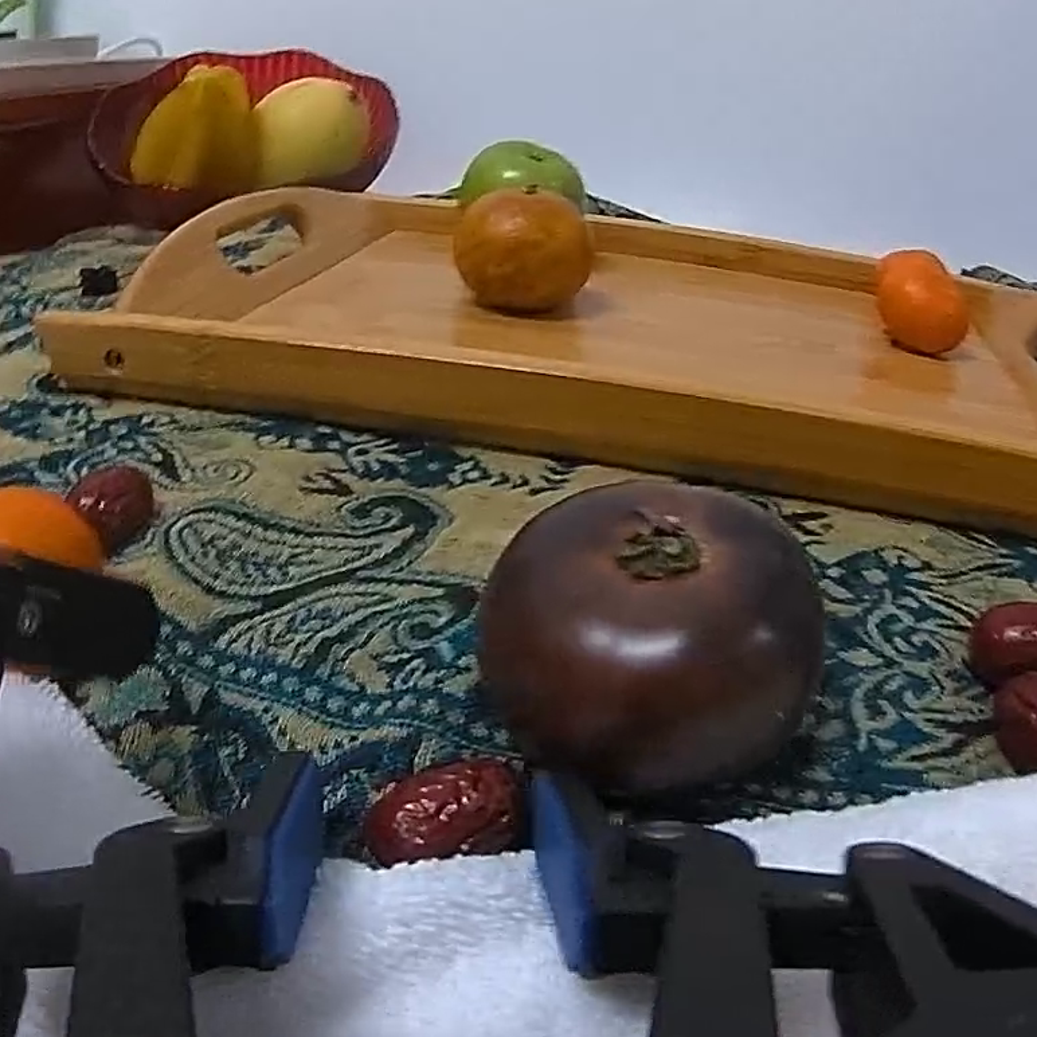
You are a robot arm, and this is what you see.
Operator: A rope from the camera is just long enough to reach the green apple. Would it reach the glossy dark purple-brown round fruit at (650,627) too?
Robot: Yes.
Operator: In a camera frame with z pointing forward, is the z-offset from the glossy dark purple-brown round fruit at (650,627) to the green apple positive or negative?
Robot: Positive.
